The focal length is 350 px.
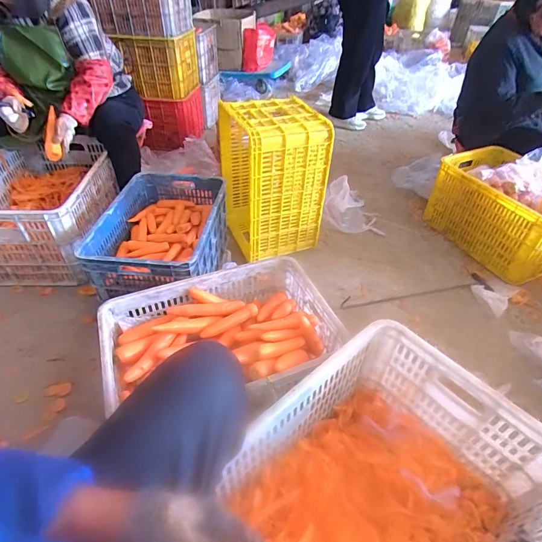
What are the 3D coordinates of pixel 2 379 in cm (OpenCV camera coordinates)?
(-77.5, 31.4, 102.2)

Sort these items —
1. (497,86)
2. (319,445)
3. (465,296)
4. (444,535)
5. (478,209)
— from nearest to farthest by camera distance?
(444,535) → (319,445) → (465,296) → (478,209) → (497,86)

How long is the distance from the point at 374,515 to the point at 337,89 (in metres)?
2.395

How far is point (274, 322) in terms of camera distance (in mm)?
870

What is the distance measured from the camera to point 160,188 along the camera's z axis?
1.395 meters

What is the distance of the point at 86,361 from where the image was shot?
105.3 centimetres

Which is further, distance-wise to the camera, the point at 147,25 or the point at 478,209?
the point at 147,25

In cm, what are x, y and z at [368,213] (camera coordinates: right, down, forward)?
(47.0, -27.8, 171.0)

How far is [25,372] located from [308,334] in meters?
0.847

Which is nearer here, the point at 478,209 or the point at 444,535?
the point at 444,535

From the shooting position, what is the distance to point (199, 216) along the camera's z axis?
1.387 metres

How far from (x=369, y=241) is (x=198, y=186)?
0.764 m

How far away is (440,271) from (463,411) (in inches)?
31.57

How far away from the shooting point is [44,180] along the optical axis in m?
1.477

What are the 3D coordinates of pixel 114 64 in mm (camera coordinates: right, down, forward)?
(-673, -888, 1524)

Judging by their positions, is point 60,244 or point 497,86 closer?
point 60,244

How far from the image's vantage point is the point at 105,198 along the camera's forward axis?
4.666 feet

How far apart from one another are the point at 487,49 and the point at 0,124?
7.004 ft

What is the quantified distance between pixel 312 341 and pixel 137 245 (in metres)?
0.704

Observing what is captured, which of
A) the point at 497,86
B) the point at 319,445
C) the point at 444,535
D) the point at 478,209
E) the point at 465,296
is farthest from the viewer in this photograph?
the point at 497,86

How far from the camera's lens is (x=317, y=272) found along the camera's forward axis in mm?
1386

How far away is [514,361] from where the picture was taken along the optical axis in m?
1.100

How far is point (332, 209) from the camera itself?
1670mm
